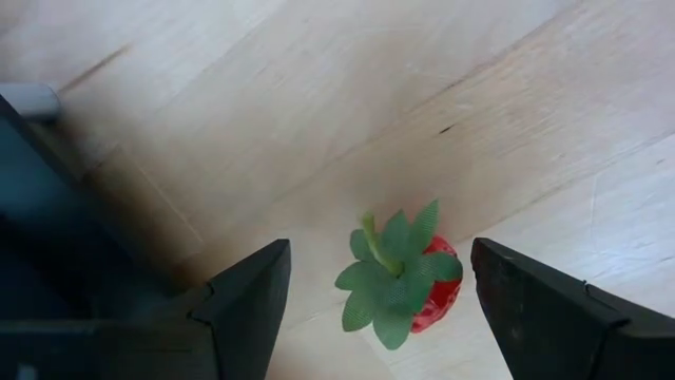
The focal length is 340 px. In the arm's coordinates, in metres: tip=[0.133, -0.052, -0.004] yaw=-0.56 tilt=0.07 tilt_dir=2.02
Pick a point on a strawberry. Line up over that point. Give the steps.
Strawberry: at (406, 280)
Going straight down, the gripper lands at: (372, 253)
Gap right in the picture ≈ 0.010 m
Gap up in the picture ≈ -0.003 m
Picture right, in the arm's axes = (cos(yaw), sin(yaw)) = (cos(-0.56), sin(-0.56)) = (0.847, -0.531)
Picture up, in the arm's axes = (-sin(yaw), cos(yaw)) = (0.531, 0.847)
Move = gap right × picture right + gap up × picture up = 0.010 × (0.847, -0.531) + (-0.003) × (0.531, 0.847) = (0.007, -0.008) m
Goal = tip + move = (0.133, -0.052) + (0.007, -0.008) = (0.140, -0.060) m
Length of the move = √(0.007² + (-0.008)²) = 0.011 m
Lined up before the move (within 0.02 m)? 0.011 < 0.02, so yes
